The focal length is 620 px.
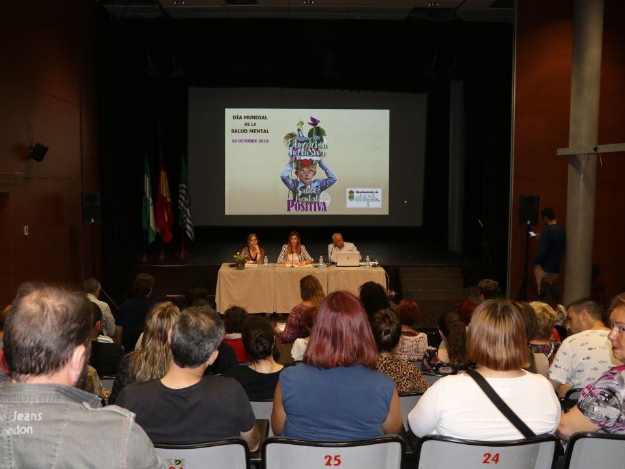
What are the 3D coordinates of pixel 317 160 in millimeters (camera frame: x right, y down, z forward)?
(79, -1294, 10833)

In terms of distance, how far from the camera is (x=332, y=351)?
2.25 m

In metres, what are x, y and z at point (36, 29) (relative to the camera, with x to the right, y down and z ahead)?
(-3.25, -2.40, 7.17)

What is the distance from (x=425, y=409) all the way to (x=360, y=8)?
28.0ft

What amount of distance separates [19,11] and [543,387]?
6740mm

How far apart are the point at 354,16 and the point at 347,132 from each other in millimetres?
1920

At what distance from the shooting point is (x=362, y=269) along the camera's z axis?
7.64 metres

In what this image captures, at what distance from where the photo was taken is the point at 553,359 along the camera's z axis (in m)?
3.60

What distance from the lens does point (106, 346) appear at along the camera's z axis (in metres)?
3.74

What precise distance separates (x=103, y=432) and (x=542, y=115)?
8.33 m

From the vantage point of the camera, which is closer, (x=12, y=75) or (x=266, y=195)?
(x=12, y=75)

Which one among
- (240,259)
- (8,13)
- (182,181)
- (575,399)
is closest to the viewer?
(575,399)

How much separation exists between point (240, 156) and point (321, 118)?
5.20ft

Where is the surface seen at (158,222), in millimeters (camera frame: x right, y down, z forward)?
(-2554, -195, 10179)

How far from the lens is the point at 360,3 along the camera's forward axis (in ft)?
30.3

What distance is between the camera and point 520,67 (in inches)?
333

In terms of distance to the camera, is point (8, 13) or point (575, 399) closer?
point (575, 399)

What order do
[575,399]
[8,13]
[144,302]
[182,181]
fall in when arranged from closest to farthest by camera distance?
[575,399]
[144,302]
[8,13]
[182,181]

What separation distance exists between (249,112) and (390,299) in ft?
18.1

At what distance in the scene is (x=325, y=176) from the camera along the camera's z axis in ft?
35.7

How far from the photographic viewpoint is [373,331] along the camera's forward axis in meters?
3.13

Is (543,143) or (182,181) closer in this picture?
(543,143)

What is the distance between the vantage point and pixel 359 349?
7.45 ft
